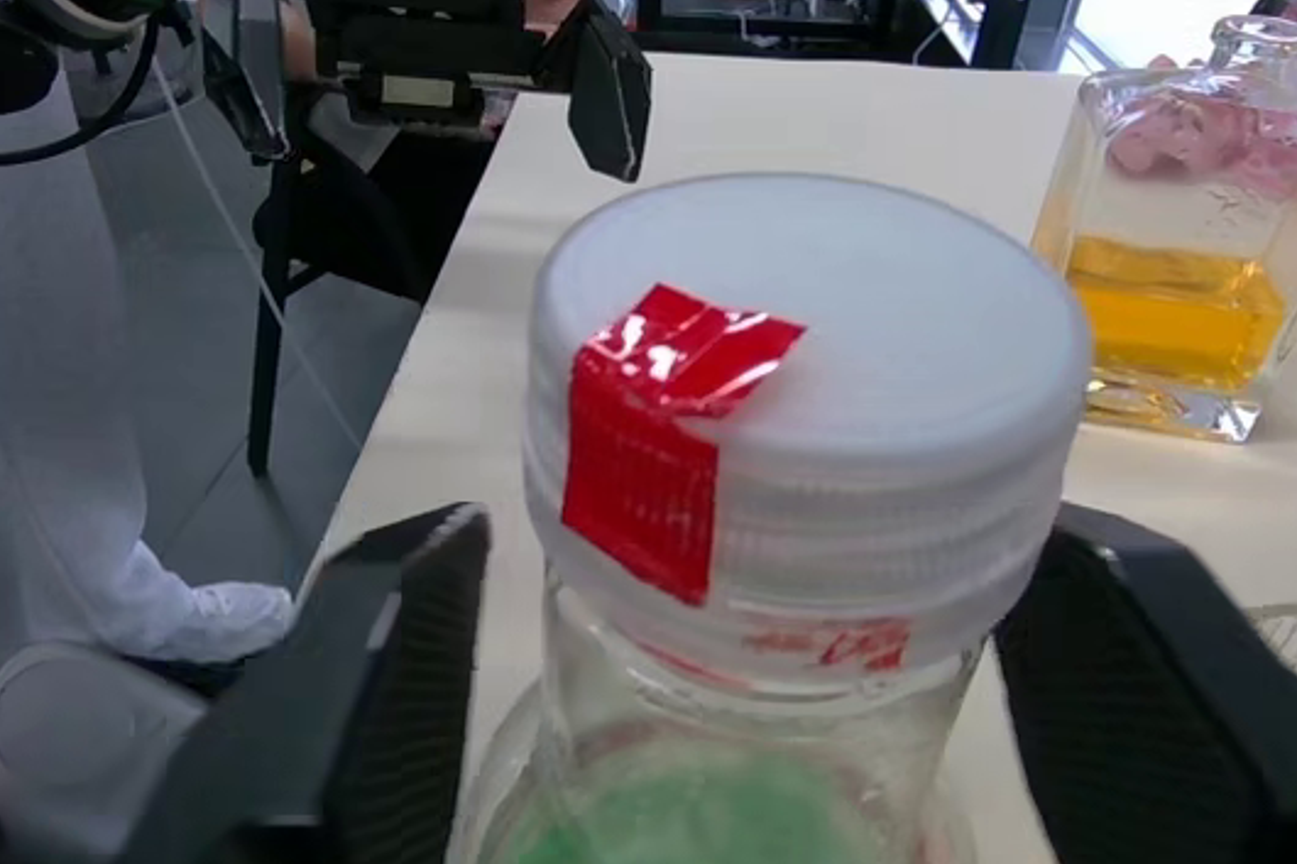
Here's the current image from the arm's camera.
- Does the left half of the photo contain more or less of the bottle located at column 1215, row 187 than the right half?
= less
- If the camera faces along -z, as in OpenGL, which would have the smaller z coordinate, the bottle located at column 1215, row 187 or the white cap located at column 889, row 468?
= the bottle
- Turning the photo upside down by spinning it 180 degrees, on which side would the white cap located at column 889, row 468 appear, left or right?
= left
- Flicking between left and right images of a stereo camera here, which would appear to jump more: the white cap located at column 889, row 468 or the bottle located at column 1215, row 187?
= the white cap
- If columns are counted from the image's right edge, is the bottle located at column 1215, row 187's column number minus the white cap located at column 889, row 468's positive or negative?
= negative
